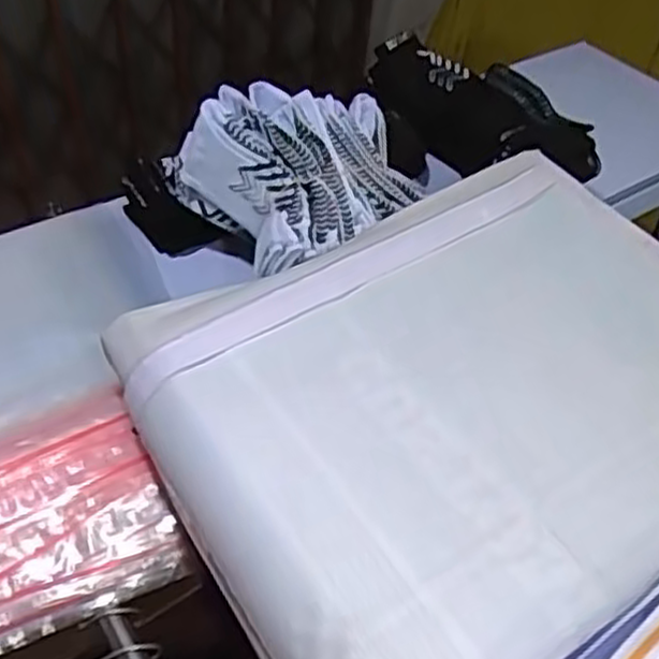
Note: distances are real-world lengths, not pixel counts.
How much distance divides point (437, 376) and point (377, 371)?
0.045 m

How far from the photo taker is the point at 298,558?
52.9 centimetres

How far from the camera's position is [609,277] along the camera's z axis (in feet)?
2.251

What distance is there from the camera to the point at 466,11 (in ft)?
4.554

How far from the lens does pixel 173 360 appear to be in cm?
61.0

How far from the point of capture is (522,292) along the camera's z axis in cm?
67.2

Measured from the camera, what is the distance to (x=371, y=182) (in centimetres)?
78.4

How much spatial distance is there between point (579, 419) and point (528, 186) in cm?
23.4

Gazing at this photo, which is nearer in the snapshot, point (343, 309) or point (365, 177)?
point (343, 309)

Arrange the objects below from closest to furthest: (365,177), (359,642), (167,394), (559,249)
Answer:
(359,642) → (167,394) → (559,249) → (365,177)

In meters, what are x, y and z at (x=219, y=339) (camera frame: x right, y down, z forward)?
(-0.084, 0.008, 0.621)

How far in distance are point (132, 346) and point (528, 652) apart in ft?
1.132

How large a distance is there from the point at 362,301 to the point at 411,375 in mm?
75

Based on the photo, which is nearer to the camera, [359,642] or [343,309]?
[359,642]

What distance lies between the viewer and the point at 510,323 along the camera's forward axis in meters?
0.655

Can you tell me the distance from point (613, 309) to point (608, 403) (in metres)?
0.089

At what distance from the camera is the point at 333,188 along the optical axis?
72.5 centimetres

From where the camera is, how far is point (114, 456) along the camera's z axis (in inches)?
25.93

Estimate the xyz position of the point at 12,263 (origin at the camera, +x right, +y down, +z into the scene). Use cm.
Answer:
(-31.1, -6.5, 79.1)

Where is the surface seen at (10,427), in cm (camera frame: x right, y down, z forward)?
(-26.0, 8.0, 66.4)

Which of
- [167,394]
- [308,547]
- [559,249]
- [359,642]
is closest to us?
[359,642]

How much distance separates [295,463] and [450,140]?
0.546 m

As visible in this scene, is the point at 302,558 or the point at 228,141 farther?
the point at 228,141
